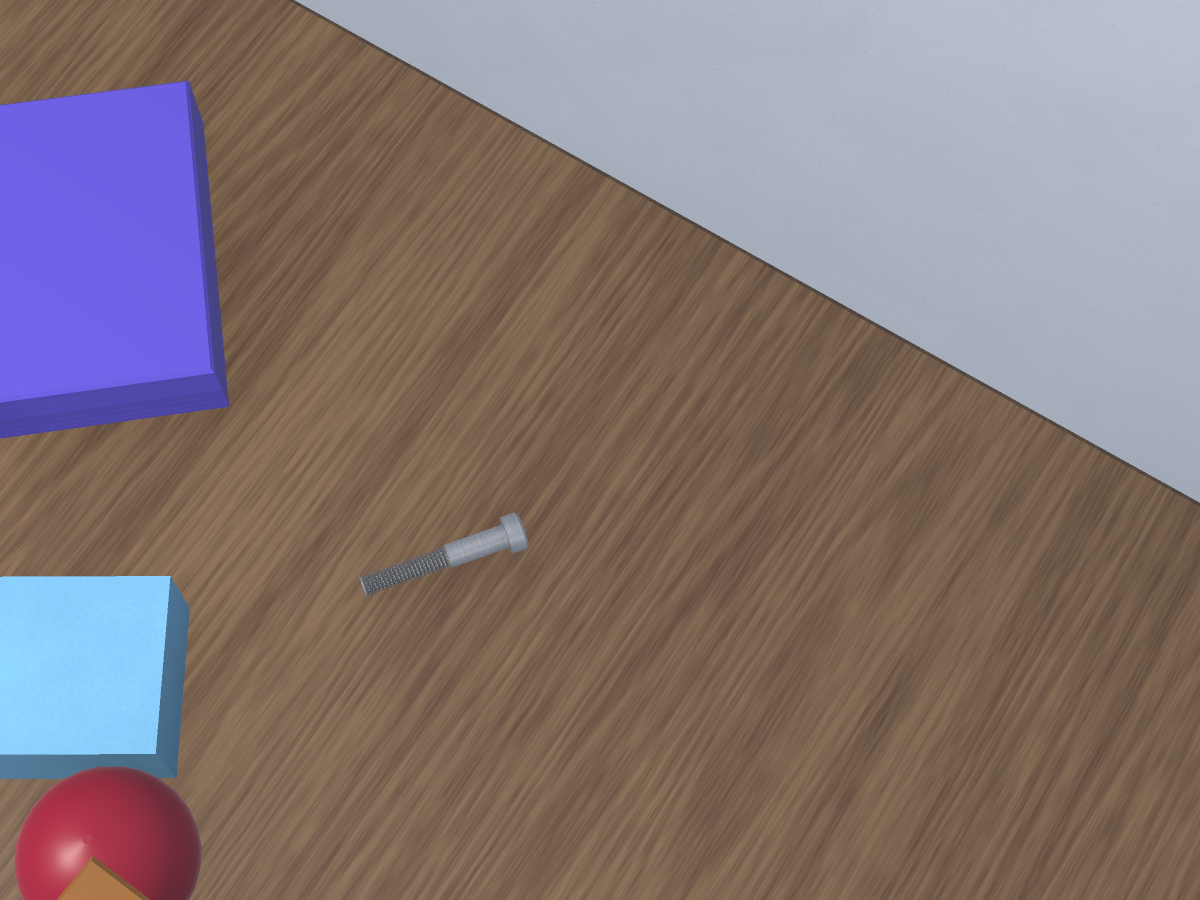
As for the spot at (273, 49) and the spot at (179, 832), the farther away is the spot at (273, 49).
The camera's distance to the bolt @ (452, 554) comes out to 46.9 cm.
Checking the spot at (474, 273) against the ball @ (112, 832), the farther from the camera turns out to be the spot at (474, 273).
